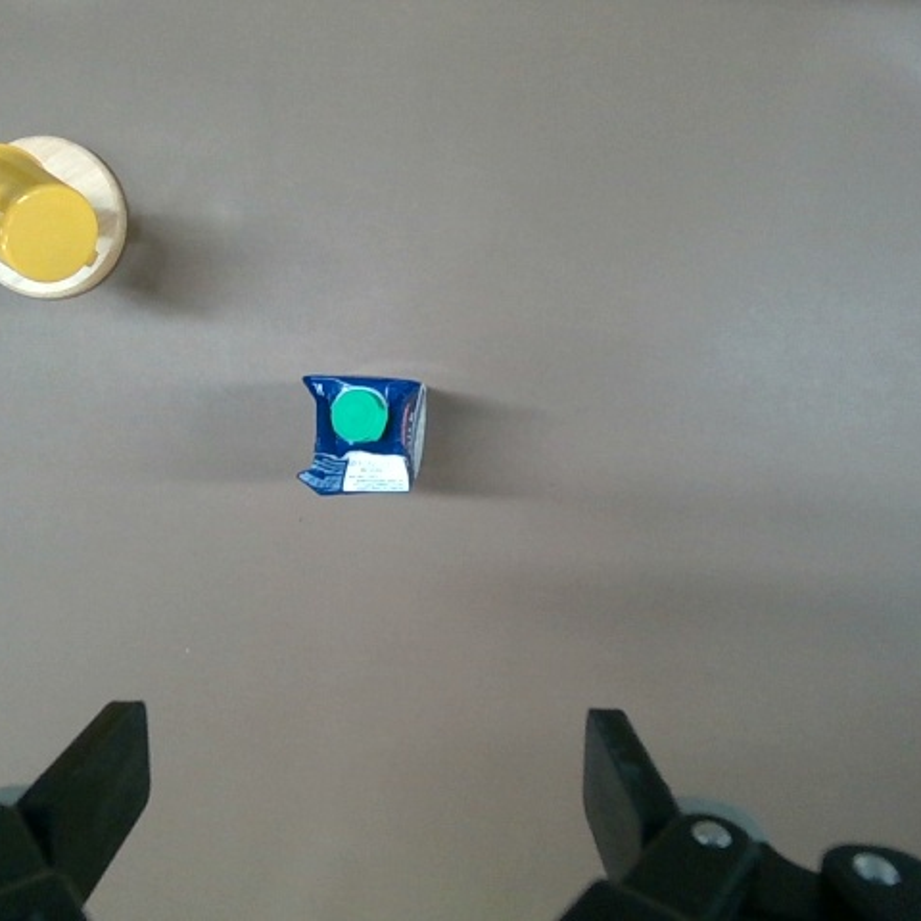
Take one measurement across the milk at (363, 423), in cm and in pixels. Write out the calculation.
Physical size ≈ 6.7 cm
Opposite edges: (361, 493), (365, 378)
Apparent size = √((365 - 361)² + (493 - 378)²) = 115 px
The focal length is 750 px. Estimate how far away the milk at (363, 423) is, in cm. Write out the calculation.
Distance from the camera = focal length × physical size / apparent size = 750 × 6.7 / 115 = 43.7 cm
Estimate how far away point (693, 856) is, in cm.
10.0
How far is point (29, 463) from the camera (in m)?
0.641
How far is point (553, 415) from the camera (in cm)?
63.0
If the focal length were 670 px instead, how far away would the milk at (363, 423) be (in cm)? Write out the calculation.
Distance from the camera = focal length × physical size / apparent size = 670 × 6.7 / 115 = 39.0 cm
